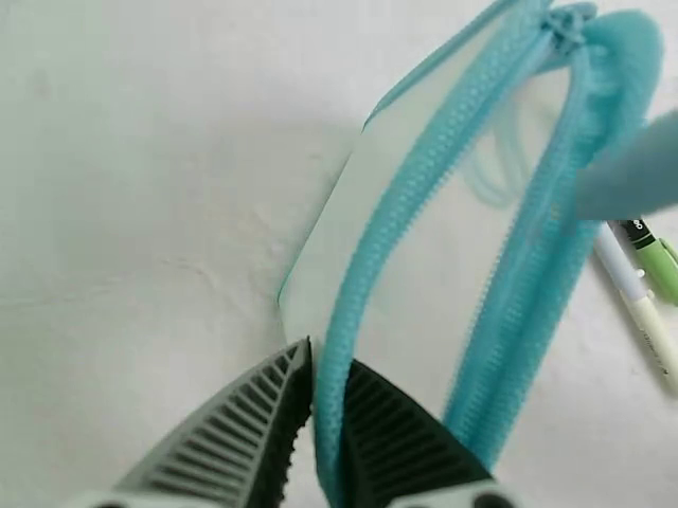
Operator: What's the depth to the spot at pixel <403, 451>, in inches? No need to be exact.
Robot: About 4 inches.
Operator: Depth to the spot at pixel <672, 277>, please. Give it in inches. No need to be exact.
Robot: About 11 inches.
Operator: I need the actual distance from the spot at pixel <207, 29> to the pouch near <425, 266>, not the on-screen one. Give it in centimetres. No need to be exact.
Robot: About 22 centimetres.
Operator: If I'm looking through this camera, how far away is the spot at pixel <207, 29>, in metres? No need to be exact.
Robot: About 0.33 metres.
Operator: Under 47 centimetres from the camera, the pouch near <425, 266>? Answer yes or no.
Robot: Yes.
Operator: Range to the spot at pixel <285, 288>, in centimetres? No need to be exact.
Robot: About 30 centimetres.
